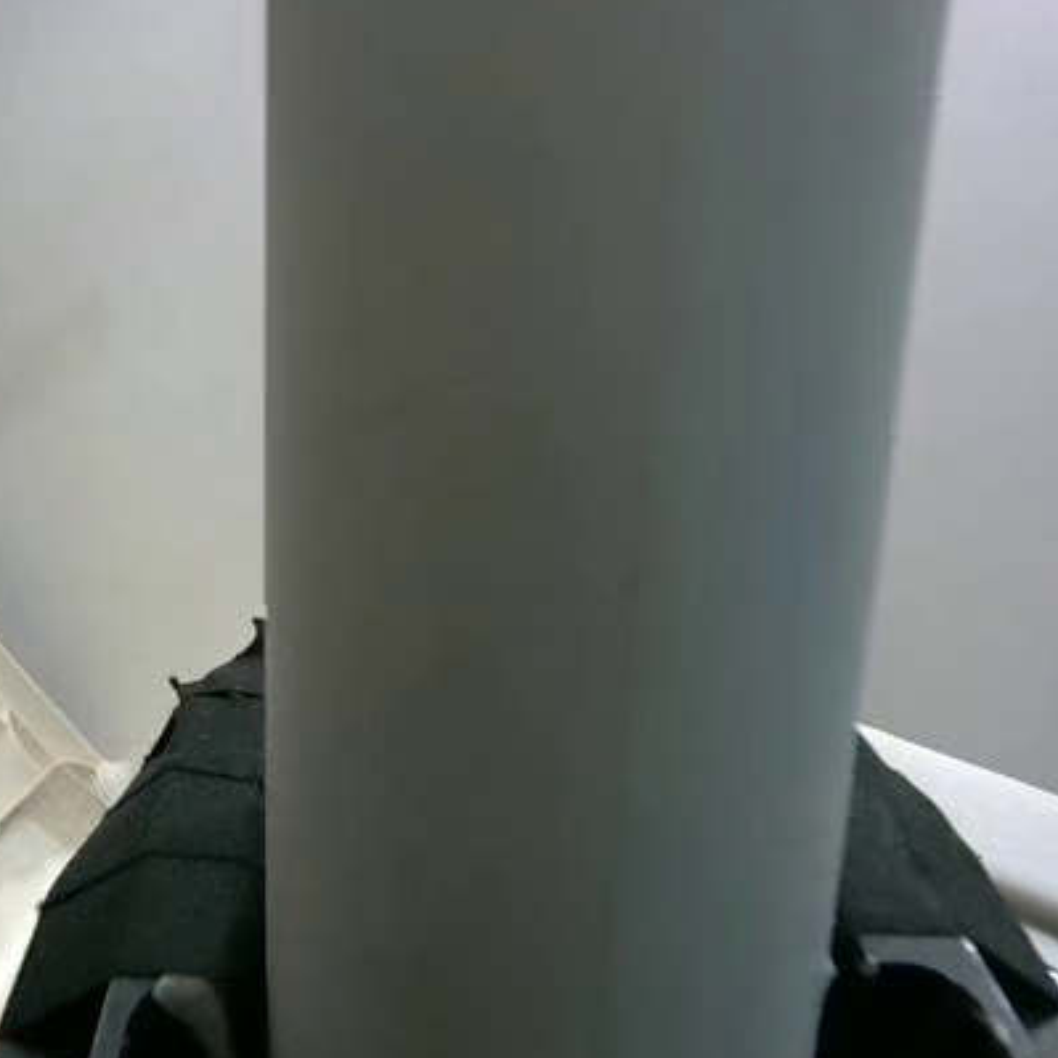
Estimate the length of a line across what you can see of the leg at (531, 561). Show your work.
Actual size ≈ 3.7 cm
Edges: (265, 560), (875, 563)
Size in the image = √((875 − 265)² + (563 − 560)²) = 610 px
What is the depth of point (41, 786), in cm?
50.7
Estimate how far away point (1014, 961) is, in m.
0.063
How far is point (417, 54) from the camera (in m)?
0.054
